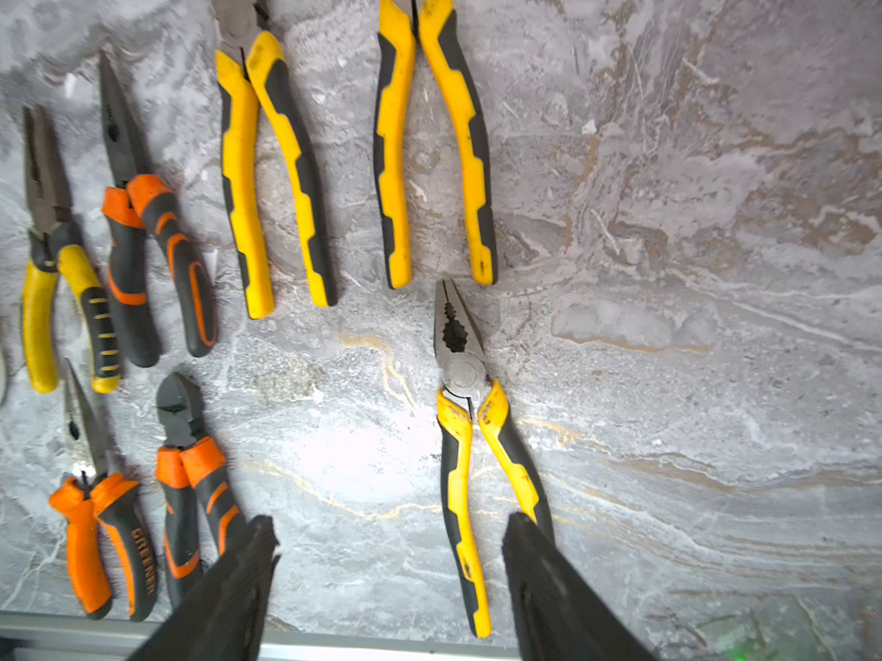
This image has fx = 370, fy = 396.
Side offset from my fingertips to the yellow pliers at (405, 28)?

3 millimetres right

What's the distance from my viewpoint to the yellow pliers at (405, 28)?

165 millimetres

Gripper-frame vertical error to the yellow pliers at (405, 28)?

125 millimetres up

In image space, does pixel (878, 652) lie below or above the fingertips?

below

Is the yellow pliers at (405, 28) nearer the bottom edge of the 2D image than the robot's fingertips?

no

